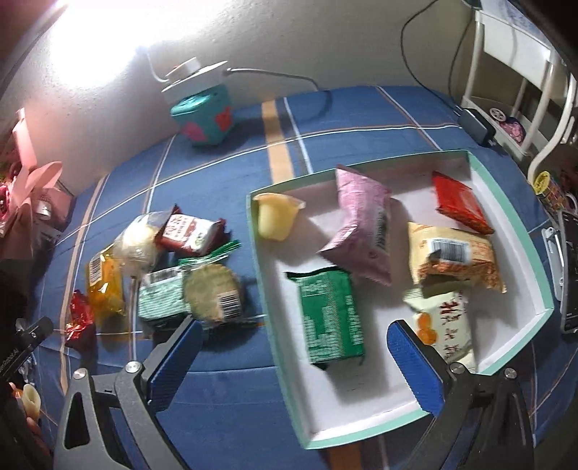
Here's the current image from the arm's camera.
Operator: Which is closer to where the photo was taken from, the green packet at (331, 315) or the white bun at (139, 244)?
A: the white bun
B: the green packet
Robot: B
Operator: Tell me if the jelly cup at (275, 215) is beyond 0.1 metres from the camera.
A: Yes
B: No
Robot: A
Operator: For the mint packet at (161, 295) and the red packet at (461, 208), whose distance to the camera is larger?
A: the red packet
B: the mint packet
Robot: B
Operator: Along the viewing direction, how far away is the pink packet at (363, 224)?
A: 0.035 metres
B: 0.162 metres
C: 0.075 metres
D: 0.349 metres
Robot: B
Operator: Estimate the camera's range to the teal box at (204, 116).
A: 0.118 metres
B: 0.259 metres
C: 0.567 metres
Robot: B
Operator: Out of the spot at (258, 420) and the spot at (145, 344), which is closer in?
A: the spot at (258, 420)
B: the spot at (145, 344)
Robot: A
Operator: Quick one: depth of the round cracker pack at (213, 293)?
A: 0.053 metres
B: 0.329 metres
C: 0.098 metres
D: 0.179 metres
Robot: D
